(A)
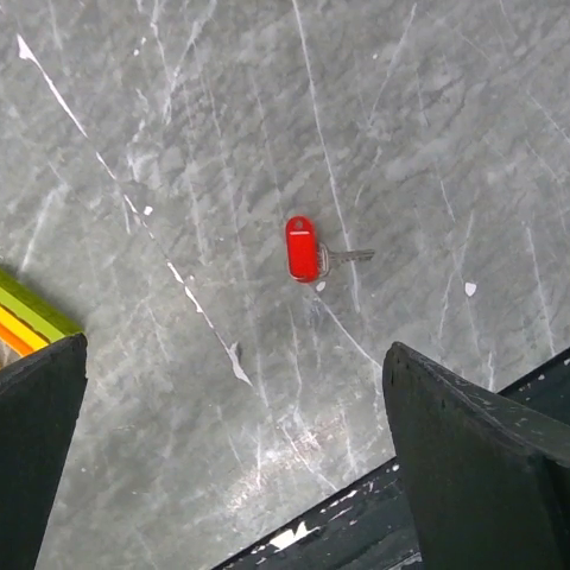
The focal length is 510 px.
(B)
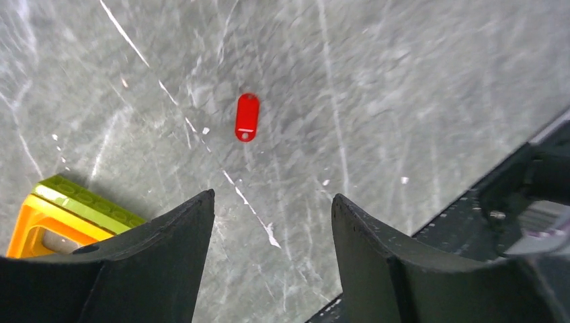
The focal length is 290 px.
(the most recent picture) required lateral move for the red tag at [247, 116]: left
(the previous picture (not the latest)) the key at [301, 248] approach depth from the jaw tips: 17 cm
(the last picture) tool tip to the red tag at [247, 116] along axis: 14 cm
